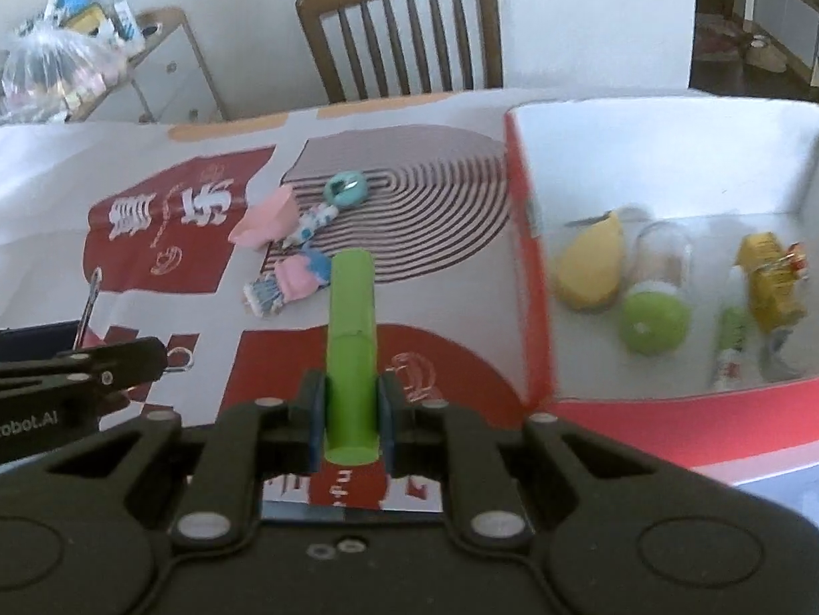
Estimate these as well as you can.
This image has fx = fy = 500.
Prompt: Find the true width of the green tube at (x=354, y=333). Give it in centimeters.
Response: 1.4 cm.

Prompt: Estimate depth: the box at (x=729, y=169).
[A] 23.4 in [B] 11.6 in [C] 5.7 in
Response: [B] 11.6 in

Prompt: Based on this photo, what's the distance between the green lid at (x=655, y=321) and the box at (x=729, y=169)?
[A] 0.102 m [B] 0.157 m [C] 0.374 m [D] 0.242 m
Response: [B] 0.157 m

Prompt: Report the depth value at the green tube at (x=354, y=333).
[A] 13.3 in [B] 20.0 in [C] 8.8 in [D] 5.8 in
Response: [D] 5.8 in

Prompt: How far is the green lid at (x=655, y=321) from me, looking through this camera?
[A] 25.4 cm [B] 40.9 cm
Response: [A] 25.4 cm

